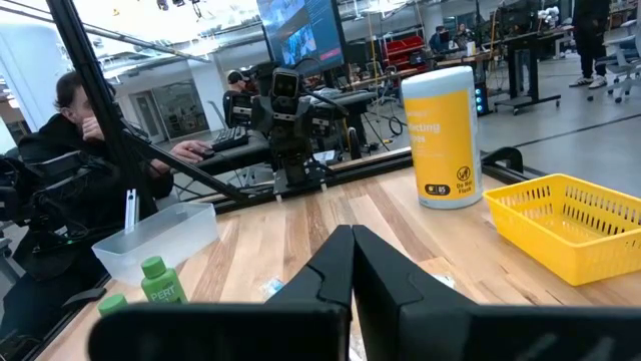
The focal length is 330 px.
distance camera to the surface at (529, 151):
294.2 cm
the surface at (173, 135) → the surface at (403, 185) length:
417.6 cm
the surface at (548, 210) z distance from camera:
43.5 cm
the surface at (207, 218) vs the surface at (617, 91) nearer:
the surface at (207, 218)
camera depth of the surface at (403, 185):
66.4 cm
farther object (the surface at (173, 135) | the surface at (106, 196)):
the surface at (173, 135)
